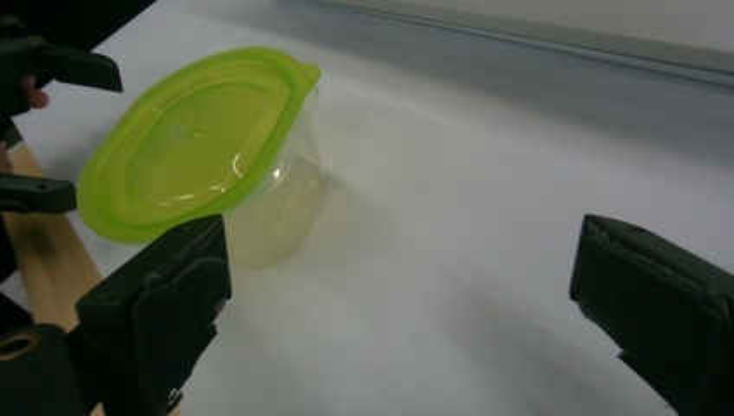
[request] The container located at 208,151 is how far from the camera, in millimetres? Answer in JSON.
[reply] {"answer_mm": 166}
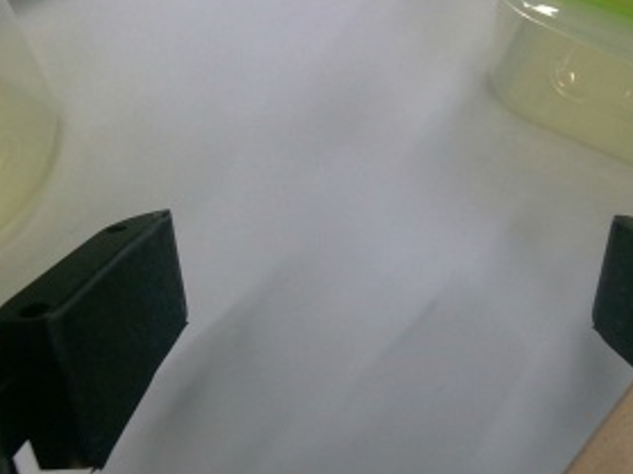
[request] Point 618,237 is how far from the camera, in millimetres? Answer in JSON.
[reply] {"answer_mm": 87}
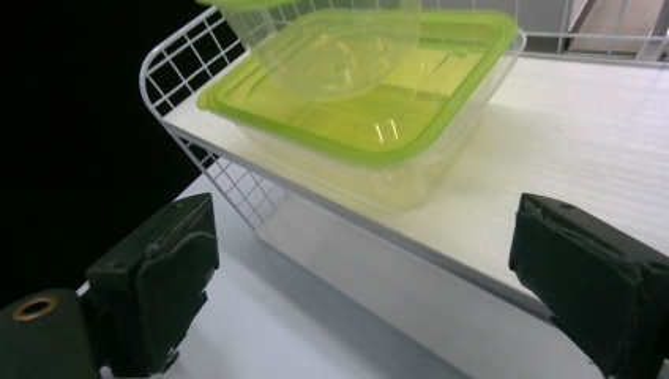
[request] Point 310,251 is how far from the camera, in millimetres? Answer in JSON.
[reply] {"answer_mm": 398}
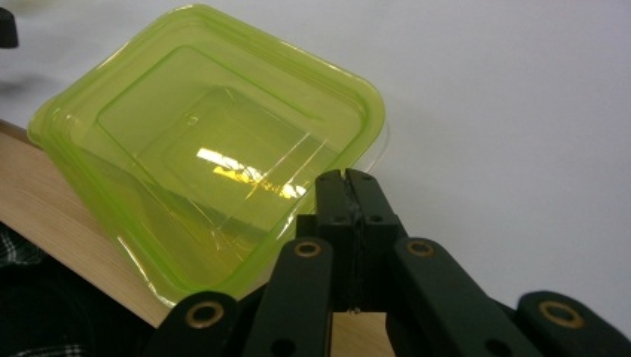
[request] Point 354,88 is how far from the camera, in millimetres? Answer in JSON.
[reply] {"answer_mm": 200}
